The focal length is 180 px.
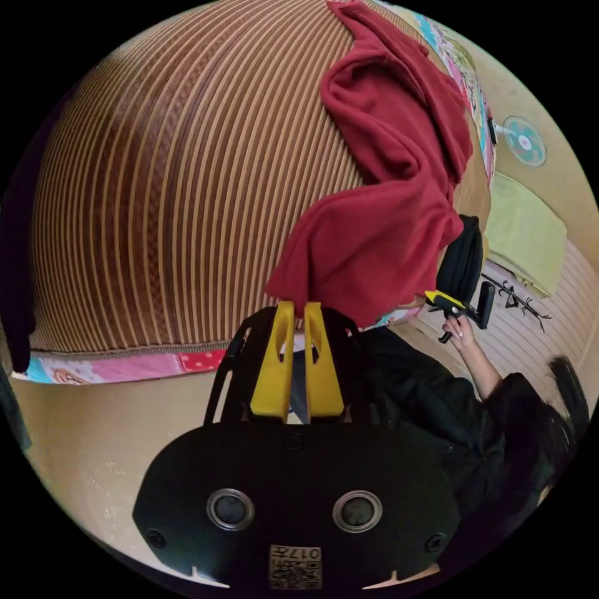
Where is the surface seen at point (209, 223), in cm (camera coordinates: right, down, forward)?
(-8.6, -7.7, 14.0)

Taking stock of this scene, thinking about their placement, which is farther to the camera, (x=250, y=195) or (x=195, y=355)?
(x=195, y=355)

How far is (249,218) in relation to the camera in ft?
0.512

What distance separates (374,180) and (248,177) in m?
0.164

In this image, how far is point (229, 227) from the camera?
0.497 feet

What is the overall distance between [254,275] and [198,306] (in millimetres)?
72

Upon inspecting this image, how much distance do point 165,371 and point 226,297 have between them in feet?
0.509

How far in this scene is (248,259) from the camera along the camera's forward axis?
0.584 feet

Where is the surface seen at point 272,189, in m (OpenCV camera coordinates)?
(-0.029, -0.115, 0.151)

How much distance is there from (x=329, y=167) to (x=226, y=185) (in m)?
0.112

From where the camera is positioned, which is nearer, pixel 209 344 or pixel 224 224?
pixel 224 224

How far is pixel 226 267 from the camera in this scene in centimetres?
17.1

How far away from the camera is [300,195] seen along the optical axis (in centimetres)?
16.4

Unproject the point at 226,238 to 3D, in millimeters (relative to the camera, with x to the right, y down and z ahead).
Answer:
(-75, -66, 155)

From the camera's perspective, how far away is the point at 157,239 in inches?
4.79

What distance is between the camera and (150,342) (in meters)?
0.163

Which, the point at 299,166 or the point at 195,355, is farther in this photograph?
the point at 195,355

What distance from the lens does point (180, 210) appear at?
12.1cm

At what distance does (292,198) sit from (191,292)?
0.475ft

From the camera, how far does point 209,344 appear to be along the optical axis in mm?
205

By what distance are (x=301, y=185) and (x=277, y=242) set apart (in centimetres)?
6.6
